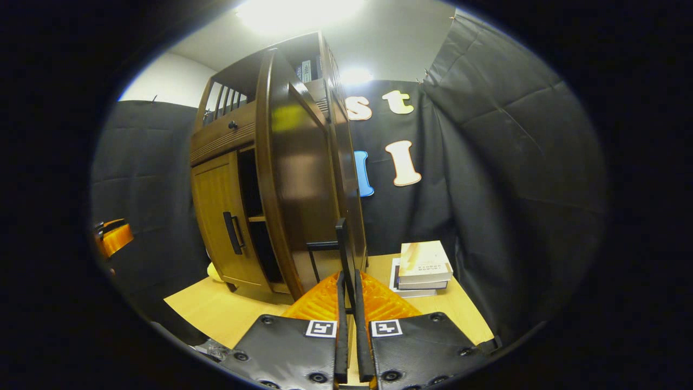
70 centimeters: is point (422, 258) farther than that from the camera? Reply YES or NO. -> NO
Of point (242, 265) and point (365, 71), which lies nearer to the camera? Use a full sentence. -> Between point (242, 265) and point (365, 71), the one more in the foreground is point (242, 265).
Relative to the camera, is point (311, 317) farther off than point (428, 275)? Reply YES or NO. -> NO
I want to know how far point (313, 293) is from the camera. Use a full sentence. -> The camera is separated from point (313, 293) by 9.9 centimeters.
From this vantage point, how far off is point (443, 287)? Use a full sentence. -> Point (443, 287) appears at a camera distance of 41.2 centimeters.
